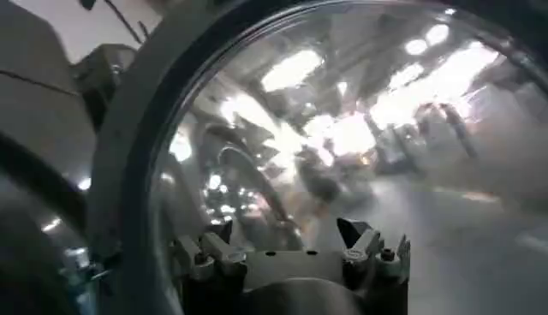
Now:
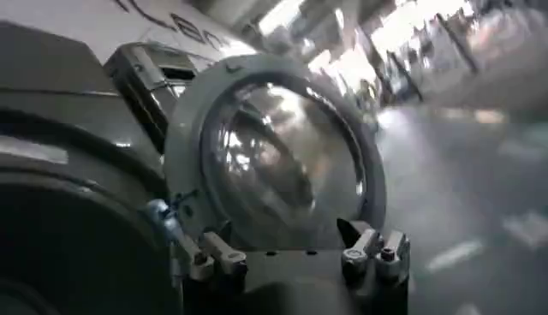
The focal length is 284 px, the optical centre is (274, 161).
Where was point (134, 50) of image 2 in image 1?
[119, 53]
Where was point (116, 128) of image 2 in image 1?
[48, 129]
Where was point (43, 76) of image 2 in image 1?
out of view
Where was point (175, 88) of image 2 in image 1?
hidden
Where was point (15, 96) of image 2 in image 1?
out of view
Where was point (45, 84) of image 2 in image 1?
out of view
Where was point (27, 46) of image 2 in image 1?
out of view
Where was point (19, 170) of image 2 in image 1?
out of view
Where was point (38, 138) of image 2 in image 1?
out of view
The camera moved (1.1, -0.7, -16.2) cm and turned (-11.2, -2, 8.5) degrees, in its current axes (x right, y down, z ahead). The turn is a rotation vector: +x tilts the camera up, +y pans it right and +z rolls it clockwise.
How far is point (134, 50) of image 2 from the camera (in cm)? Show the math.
Match in image 1: (119, 53)
Lens distortion: small
Without the rotation = (119, 53) rotated by (11.2, 2, -8.5) degrees = (99, 13)
Shift in y = 13 - 50 = -37 px
Pixels from centre = 13 - 161 = -148 px
Depth = (focal length * move down - pixels from centre * move ahead) / shift = (284 * (-0.7) - (-148) * (-16.2)) / (-37) = (-198.8 - 2397.6) / (-37) = -2596.4 / (-37) = 70.2 cm
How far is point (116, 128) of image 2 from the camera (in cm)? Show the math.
Match in image 1: (48, 129)
Lens distortion: small
Without the rotation = (48, 129) rotated by (11.2, 2, -8.5) degrees = (51, 107)
Shift in x = 51 - 116 = -65 px
Pixels from centre = 51 - 274 = -223 px
Depth = (focal length * move right - pixels from centre * move ahead) / shift = (284 * 1.1 - (-223) * (-16.2)) / (-65) = (312.4 - 3612.6) / (-65) = -3300.2 / (-65) = 50.8 cm
